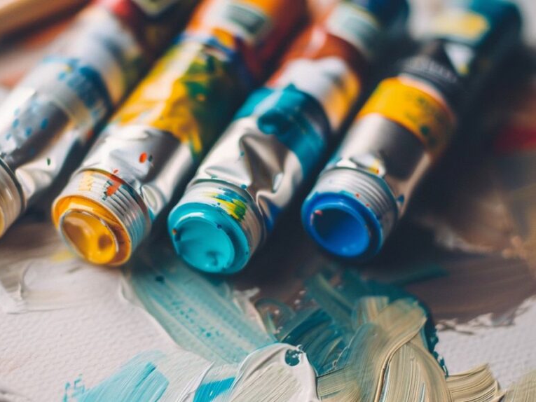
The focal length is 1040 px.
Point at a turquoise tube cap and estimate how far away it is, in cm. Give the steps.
Position in the image: (215, 227)
Opposite edges: (183, 195), (249, 259)
Apparent span = sqrt((249 - 183)**2 + (259 - 195)**2) = 92 px
True span ~ 1.4 cm
Distance from the camera = focal length * true span / apparent span = 1040 * 1.4 / 92 = 15.8 cm
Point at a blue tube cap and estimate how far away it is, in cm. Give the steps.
Position in the image: (342, 225)
Opposite edges: (304, 202), (380, 248)
Apparent span = sqrt((380 - 304)**2 + (248 - 202)**2) = 89 px
True span ~ 1.4 cm
Distance from the camera = focal length * true span / apparent span = 1040 * 1.4 / 89 = 16.4 cm
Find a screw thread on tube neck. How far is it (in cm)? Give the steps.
Position in the image: (100, 218)
Opposite edges: (67, 183), (134, 251)
Apparent span = sqrt((134 - 67)**2 + (251 - 183)**2) = 95 px
True span ~ 1.4 cm
Distance from the camera = focal length * true span / apparent span = 1040 * 1.4 / 95 = 15.3 cm
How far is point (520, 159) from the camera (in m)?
0.182
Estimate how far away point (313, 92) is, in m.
0.173
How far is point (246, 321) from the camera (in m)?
0.160
